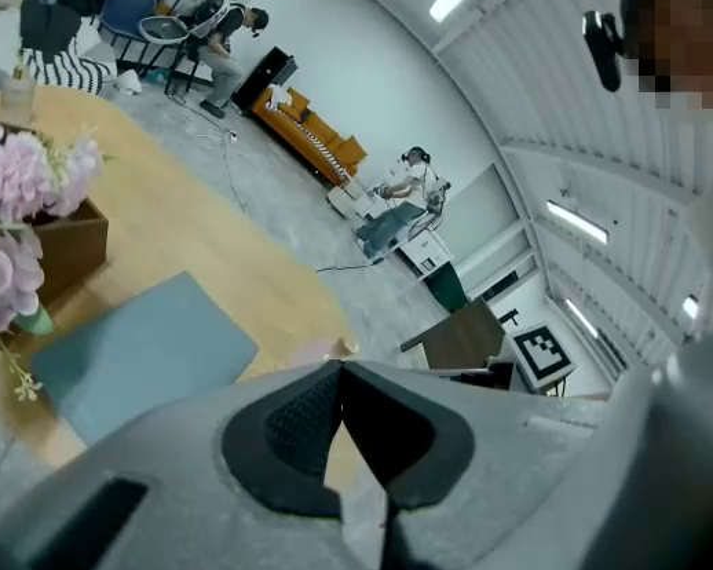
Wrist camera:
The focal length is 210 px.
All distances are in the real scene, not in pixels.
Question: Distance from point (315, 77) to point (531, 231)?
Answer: 5.48 metres

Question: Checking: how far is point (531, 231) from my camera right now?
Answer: 4.01 metres

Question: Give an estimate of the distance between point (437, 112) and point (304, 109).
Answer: 2.17 metres

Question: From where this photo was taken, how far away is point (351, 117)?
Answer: 2.65 metres

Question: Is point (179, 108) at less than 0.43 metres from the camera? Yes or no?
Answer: No

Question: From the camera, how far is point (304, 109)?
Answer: 2.44 metres

